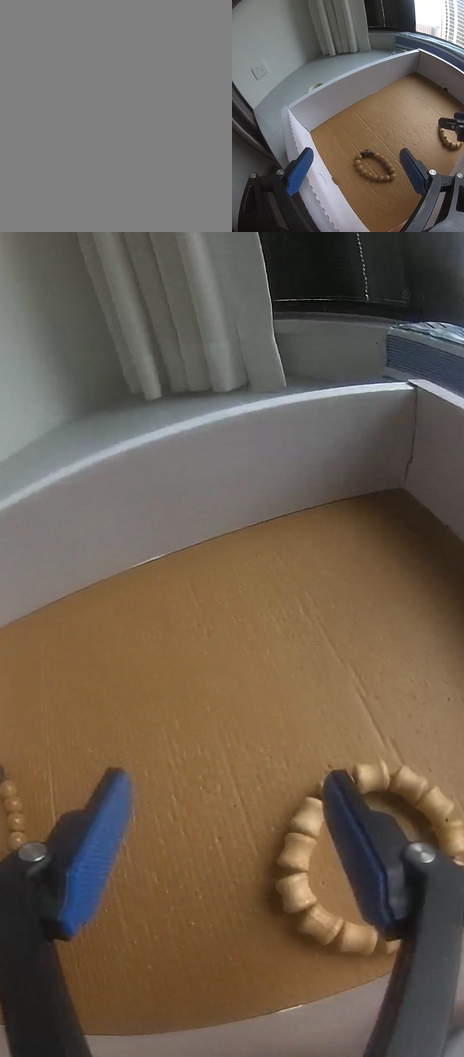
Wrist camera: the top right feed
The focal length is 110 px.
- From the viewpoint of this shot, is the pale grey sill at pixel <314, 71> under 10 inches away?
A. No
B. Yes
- A
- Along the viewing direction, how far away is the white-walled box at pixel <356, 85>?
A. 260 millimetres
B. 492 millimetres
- A
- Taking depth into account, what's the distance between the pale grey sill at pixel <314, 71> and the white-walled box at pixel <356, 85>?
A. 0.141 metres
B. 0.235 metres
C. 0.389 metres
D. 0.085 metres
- C
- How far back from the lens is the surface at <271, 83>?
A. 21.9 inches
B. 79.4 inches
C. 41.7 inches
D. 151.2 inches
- A
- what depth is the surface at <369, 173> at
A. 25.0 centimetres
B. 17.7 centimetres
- B
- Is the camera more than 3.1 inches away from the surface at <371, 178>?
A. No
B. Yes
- B
